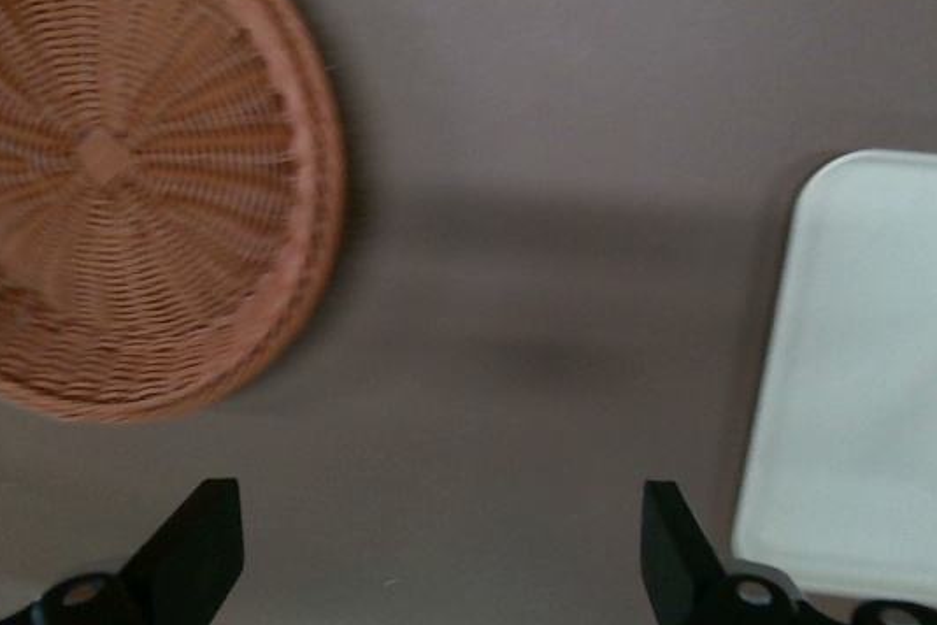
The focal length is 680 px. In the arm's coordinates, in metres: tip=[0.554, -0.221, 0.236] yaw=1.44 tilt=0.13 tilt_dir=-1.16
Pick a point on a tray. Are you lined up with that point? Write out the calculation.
Tray: pixel (897, 369)
Where the gripper would land: (520, 267)
Error right in the image ≈ 0.215 m
Error up in the image ≈ -0.056 m
Image right, in the arm's axes = (cos(yaw), sin(yaw)) = (cos(1.44), sin(1.44)) = (0.130, 0.991)
Image up, in the arm's axes = (-sin(yaw), cos(yaw)) = (-0.991, 0.130)
Move = error right · image right + error up · image up = 0.215 · (0.130, 0.991) + (-0.056) · (-0.991, 0.130) = (0.083, 0.206) m
Goal = tip + move = (0.554, -0.221) + (0.083, 0.206) = (0.637, -0.015) m
Distance to move = √(0.083² + 0.206²) = 0.222 m
Lined up (within 0.02 m)? 0.222 ≥ 0.02, so no
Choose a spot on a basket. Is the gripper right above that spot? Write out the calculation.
Basket: pixel (109, 157)
Where the gripper would land: (520, 267)
Error right in the image ≈ -0.233 m
Error up in the image ≈ 0.064 m
Image right, in the arm's axes = (cos(yaw), sin(yaw)) = (cos(1.44), sin(1.44)) = (0.130, 0.991)
Image up, in the arm's axes = (-sin(yaw), cos(yaw)) = (-0.991, 0.130)
Move = error right · image right + error up · image up = -0.233 · (0.130, 0.991) + 0.064 · (-0.991, 0.130) = (-0.094, -0.223) m
Goal = tip + move = (0.554, -0.221) + (-0.094, -0.223) = (0.460, -0.444) m
Distance to move = √((-0.094)² + (-0.223)²) = 0.242 m
Lined up (within 0.02 m)? 0.242 ≥ 0.02, so no
